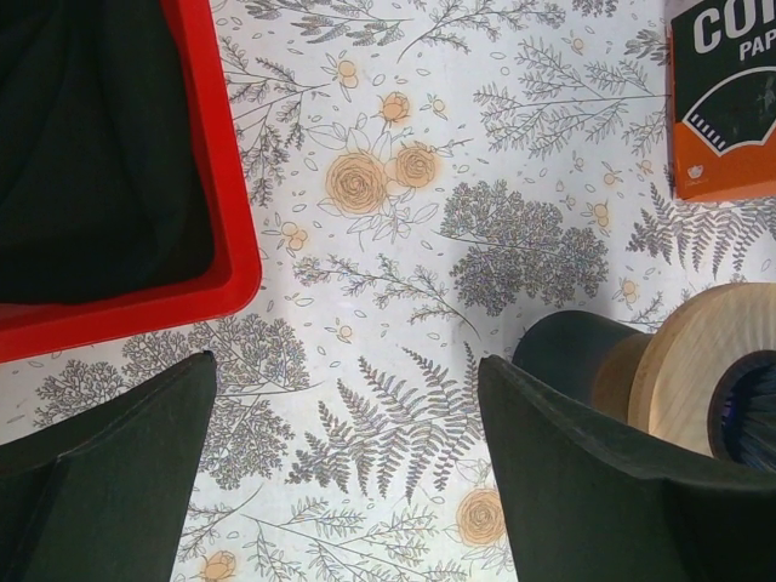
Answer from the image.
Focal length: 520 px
Is the gripper going to be short of the orange filter box at pixel 769,63 even after moving 52 centimeters in the direction it points?
Answer:
no
Test item: indicate whether the orange filter box at pixel 769,63 is located left or right of the gripper. Answer in a sentence.
Answer:
To bring the tool in line with the orange filter box at pixel 769,63, nudge it right.
